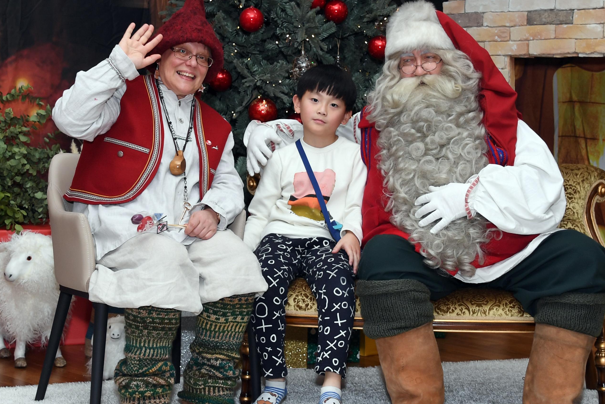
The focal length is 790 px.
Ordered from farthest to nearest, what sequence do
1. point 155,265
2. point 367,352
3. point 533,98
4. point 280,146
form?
point 533,98, point 367,352, point 280,146, point 155,265

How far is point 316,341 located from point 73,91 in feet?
5.37

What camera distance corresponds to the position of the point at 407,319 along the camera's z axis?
258cm

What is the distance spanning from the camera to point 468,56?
2.95 m

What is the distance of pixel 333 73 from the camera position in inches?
119

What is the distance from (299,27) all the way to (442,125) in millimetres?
1177

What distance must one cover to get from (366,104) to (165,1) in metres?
1.91

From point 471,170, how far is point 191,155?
1.01m

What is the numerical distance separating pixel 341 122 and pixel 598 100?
2244 millimetres

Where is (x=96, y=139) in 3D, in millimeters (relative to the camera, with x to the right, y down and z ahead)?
(-725, -221, 2778)

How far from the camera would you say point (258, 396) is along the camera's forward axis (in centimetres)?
284

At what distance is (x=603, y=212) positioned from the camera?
4.73m

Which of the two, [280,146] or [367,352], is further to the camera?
[367,352]

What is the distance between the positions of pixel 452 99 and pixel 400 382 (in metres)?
1.04

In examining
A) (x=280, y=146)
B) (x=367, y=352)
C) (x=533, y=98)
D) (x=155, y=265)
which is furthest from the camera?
(x=533, y=98)

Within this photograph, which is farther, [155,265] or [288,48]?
[288,48]

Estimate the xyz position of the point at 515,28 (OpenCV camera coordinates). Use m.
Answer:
(1.23, -1.00, 4.53)

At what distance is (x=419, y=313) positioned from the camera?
2589 millimetres

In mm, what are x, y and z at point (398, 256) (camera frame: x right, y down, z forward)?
(323, 183, 2663)

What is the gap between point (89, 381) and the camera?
3.30m

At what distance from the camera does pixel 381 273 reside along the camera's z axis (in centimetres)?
263

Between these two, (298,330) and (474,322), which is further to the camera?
(298,330)

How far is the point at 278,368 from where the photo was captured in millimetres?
2776
